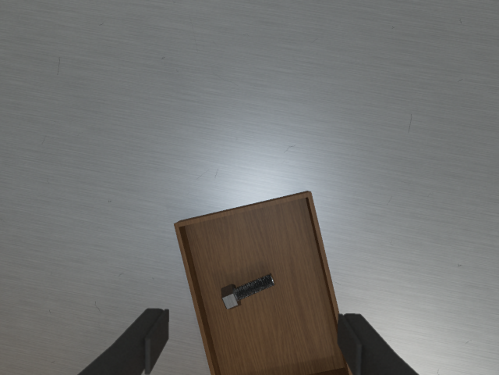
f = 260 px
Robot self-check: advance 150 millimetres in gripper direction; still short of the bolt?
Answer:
No
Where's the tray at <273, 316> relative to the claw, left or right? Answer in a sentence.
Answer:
Horizontally, the tray is offset from the gripper to the right.
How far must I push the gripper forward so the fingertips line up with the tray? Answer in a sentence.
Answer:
The forward offset of the tray from the gripper's fingertips along the approach axis is 130 millimetres.
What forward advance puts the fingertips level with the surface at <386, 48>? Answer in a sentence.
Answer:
The gripper's remaining advance to be level with the surface at <386, 48> is 132 millimetres.
